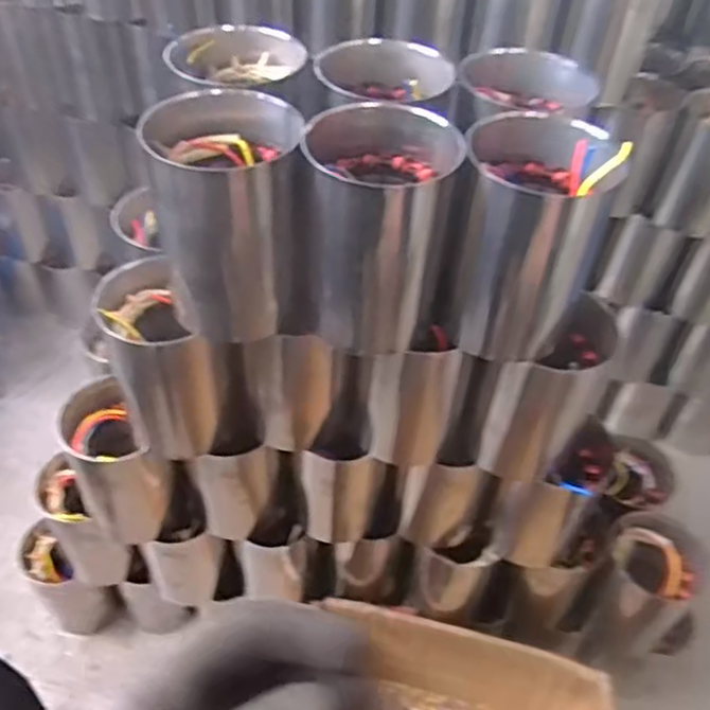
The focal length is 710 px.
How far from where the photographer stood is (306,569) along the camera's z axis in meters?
0.727

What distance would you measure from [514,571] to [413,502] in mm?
139

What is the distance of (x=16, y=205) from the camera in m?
1.002

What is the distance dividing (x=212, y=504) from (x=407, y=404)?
211mm

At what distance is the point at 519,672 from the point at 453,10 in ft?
2.207

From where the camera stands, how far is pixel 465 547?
67.6 cm

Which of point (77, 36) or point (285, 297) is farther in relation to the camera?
point (77, 36)

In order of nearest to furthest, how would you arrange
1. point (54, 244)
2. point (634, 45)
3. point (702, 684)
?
point (634, 45) < point (702, 684) < point (54, 244)

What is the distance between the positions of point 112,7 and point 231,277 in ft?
1.728

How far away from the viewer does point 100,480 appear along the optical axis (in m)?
0.588

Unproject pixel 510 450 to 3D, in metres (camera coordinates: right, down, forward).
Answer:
(0.123, 0.076, 0.561)

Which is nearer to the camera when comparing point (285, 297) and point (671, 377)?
point (285, 297)

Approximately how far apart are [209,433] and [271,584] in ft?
0.694

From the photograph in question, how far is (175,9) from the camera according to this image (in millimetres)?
768

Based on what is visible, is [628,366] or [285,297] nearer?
[285,297]

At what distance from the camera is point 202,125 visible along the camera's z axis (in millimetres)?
427

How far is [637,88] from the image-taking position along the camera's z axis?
2.438 ft

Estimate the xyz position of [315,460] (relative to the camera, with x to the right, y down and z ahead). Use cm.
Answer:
(-3.3, 8.8, 59.4)

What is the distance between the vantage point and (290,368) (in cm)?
53.2

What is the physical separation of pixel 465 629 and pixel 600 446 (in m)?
0.253

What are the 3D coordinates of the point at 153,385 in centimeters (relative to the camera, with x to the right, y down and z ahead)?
(-14.8, 2.2, 52.1)

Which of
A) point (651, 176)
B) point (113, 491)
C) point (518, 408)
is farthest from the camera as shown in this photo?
point (651, 176)

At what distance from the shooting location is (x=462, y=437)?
56.3 cm
